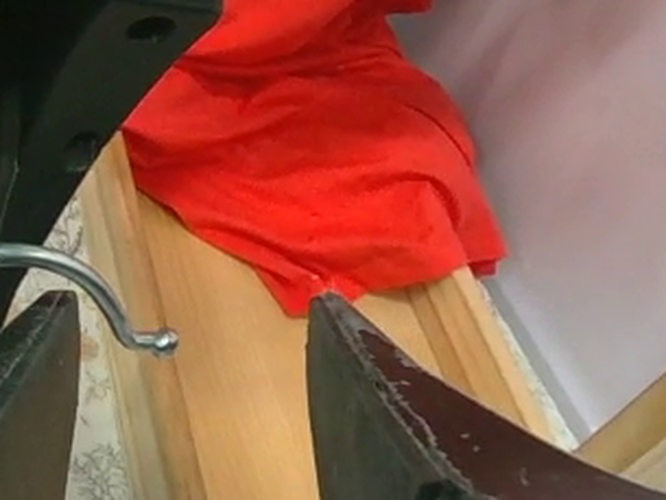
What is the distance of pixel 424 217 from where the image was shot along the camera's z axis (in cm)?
62.7

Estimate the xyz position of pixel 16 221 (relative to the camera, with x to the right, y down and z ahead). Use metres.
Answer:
(-0.060, -0.005, 0.174)

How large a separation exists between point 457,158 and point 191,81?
0.189 m

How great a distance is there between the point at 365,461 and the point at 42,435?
3.8 cm

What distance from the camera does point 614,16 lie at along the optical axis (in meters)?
0.647

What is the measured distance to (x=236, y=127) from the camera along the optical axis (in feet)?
2.096

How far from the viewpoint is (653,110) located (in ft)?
2.060

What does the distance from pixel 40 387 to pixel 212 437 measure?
41.7 centimetres

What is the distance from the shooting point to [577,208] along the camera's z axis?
679 millimetres

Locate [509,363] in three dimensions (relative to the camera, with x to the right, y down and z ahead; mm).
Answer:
(102, 67, 590)

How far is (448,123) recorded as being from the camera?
689 millimetres

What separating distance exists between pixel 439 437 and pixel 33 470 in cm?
4.3

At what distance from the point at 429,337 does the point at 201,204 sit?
0.171m

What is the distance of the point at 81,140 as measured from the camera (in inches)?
6.69

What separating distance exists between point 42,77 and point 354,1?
553mm

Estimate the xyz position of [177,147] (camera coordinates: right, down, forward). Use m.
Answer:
(-0.102, -0.067, 0.606)

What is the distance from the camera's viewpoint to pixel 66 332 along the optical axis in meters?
0.125

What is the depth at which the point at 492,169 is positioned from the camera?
2.425 ft
